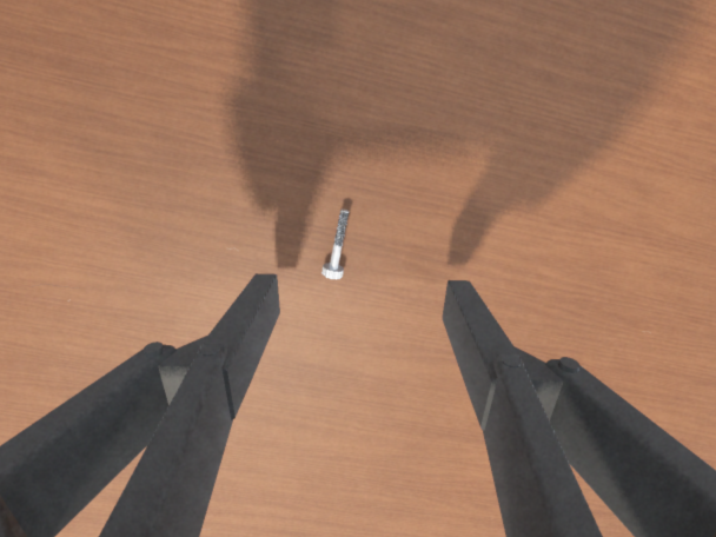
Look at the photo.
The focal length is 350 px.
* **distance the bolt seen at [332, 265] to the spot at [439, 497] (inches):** 7
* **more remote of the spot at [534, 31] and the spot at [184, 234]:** spot at [184, 234]
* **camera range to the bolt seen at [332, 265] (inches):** 6
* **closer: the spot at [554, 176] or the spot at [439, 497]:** spot at [554, 176]
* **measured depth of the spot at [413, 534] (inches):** 10
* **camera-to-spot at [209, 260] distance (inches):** 6
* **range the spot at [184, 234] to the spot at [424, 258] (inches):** 4
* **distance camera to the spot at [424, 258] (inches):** 6
